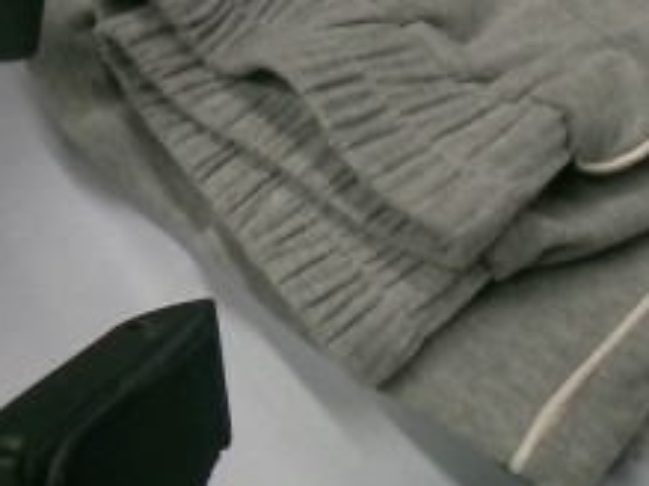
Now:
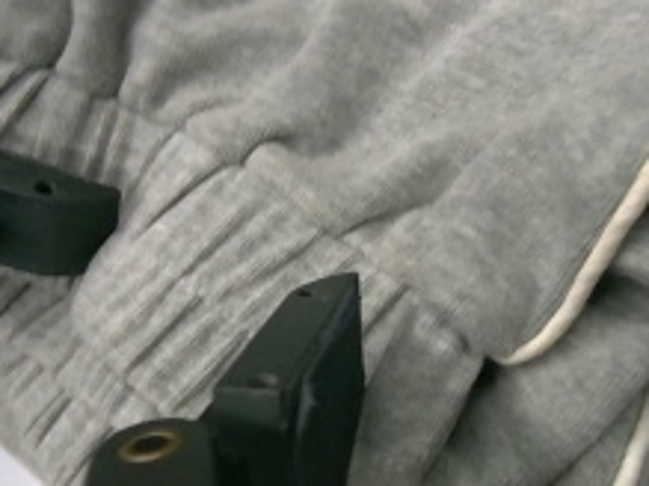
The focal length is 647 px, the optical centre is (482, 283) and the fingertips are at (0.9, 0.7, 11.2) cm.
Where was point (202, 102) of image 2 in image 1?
out of view
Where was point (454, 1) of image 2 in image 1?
out of view
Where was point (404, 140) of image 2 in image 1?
[512, 42]
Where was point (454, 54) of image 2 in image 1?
out of view
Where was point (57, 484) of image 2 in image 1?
[227, 205]
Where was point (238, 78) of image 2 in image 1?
out of view
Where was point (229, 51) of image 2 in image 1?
out of view
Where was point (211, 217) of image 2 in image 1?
[379, 40]
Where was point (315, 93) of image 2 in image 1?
[463, 3]
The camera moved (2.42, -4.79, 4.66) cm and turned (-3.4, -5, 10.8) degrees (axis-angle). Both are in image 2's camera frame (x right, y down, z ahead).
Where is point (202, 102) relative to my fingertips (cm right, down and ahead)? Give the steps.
Same point in image 1: out of view, so can't triangulate
Depth by eye ≈ 12.8 cm
Right of the camera = (x − centre x) × depth / focal length = (202 − 482) × 12.8 / 647 = -5.5 cm
Down from the camera = (y − centre y) × depth / focal length = (102 − 283) × 12.8 / 647 = -3.6 cm
From the fingertips = (right, down, depth) − fingertips = (-5.5, -3.6, 12.8) − (0.9, 0.7, 11.2) = (-6.4, -4.3, 1.6) cm
Between the fingers? no
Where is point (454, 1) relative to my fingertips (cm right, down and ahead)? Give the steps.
Same point in image 1: out of view, so can't triangulate
Depth by eye ≈ 12.8 cm
Right of the camera = (x − centre x) × depth / focal length = (454 − 482) × 12.8 / 647 = -0.6 cm
Down from the camera = (y − centre y) × depth / focal length = (1 − 283) × 12.8 / 647 = -5.6 cm
From the fingertips = (right, down, depth) − fingertips = (-0.6, -5.6, 12.8) − (0.9, 0.7, 11.2) = (-1.5, -6.3, 1.6) cm
Between the fingers? no
